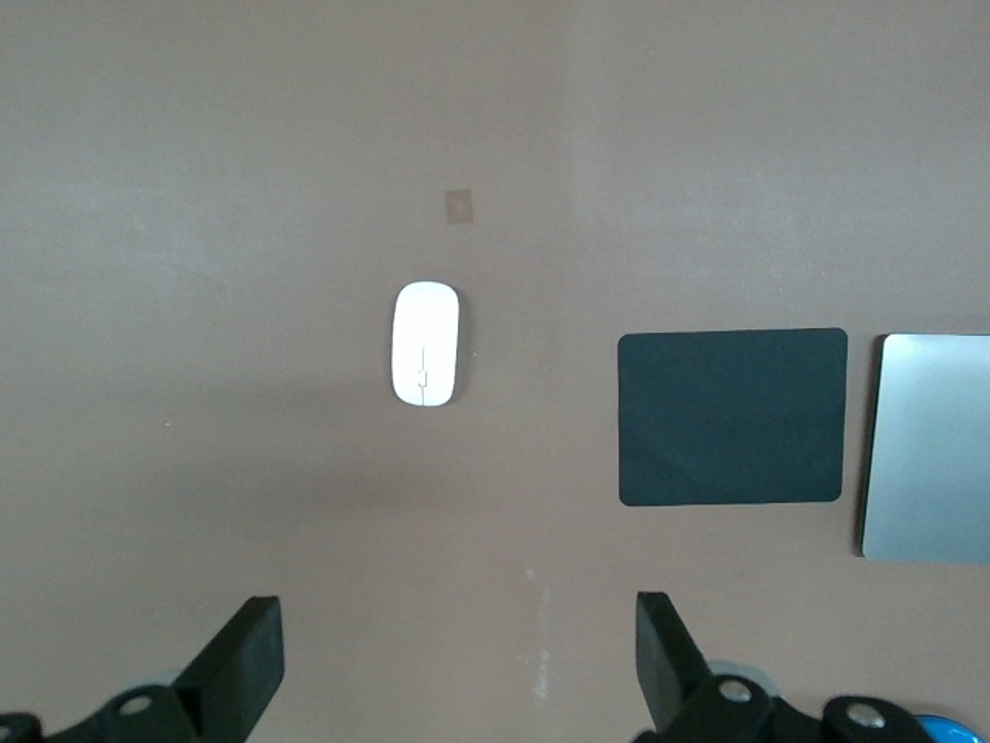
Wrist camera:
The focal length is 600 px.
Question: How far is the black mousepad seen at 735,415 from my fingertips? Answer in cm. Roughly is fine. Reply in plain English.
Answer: The gap is 45 cm.

